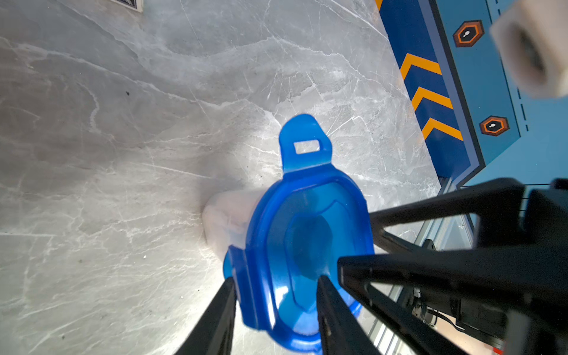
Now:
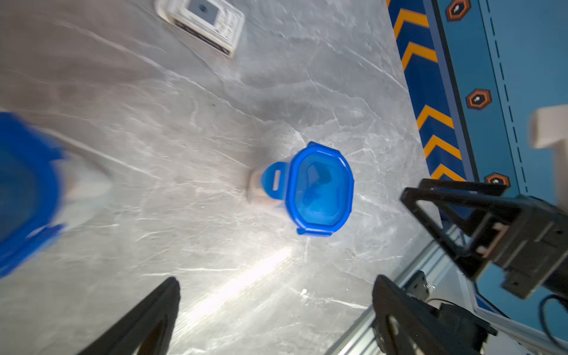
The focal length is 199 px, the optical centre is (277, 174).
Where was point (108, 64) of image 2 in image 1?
out of view
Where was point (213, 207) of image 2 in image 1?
[163, 252]
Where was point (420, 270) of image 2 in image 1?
[427, 238]
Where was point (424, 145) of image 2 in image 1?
[411, 100]
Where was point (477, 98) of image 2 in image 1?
[466, 34]
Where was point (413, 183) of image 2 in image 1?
[408, 146]
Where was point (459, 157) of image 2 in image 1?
[450, 106]
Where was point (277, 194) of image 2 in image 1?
moved
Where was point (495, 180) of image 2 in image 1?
[492, 124]
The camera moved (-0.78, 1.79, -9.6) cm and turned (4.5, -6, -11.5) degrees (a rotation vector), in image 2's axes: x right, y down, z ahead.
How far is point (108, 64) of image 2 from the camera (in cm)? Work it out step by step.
Same point in image 1: out of view, so can't triangulate
Depth by eye ≈ 24.7 cm
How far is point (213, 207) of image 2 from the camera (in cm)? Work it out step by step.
Same point in image 1: (163, 252)
Lens distortion: small
Without the rotation = (163, 252) rotated by (-4.5, 6, 11.5) degrees = (172, 244)
Shift in x = 172 − 213 = -41 px
Pixels from centre = 172 − 277 = -105 px
Depth = (focal length × move right − pixels from centre × move ahead) / shift = (199 × (-0.78) − (-105) × (-9.6)) / (-41) = (-155.22 − 1008) / (-41) = -1163.22 / (-41) = 28.4 cm
